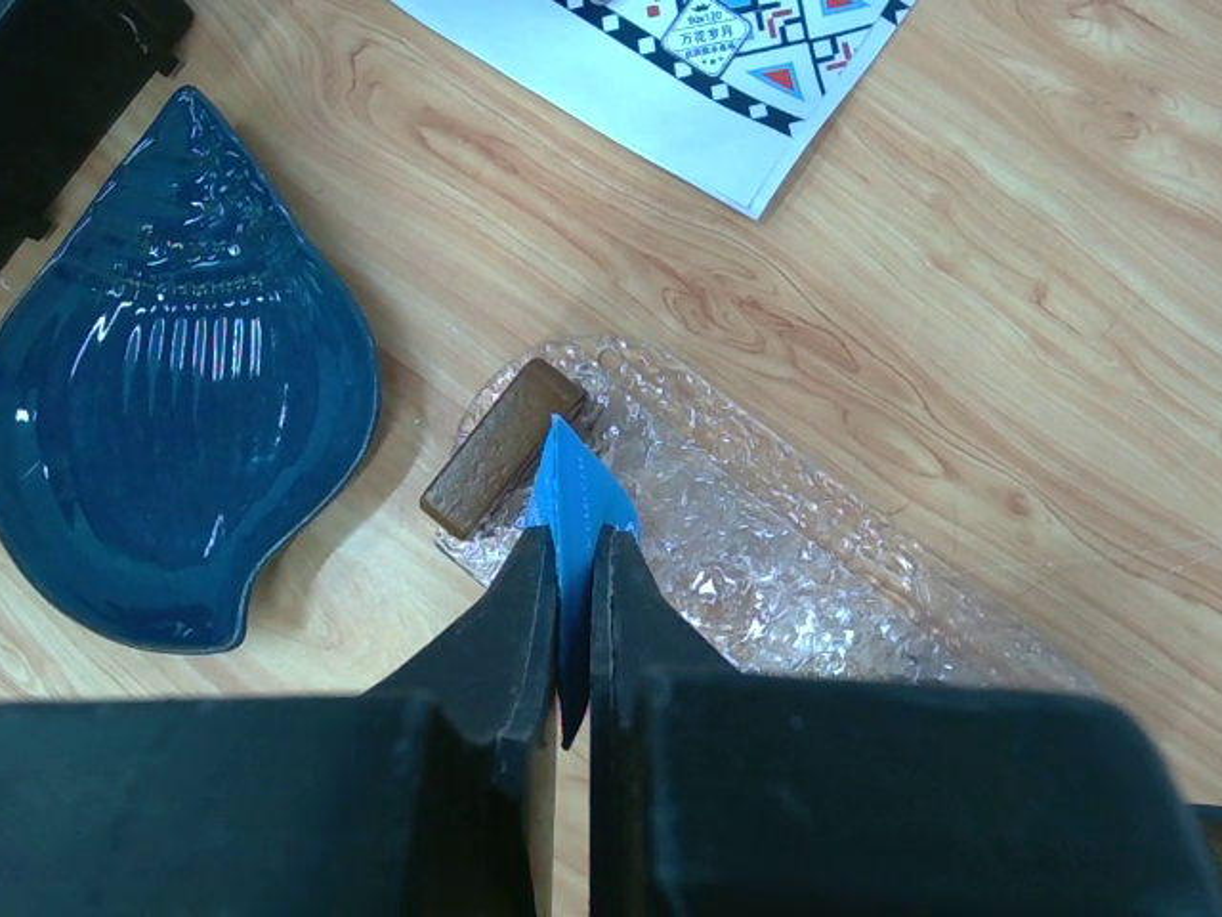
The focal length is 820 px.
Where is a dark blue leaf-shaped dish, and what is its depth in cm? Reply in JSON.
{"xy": [178, 383], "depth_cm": 32.1}
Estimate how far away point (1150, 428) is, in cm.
31.3
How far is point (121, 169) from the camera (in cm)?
31.8
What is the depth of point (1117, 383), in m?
0.32
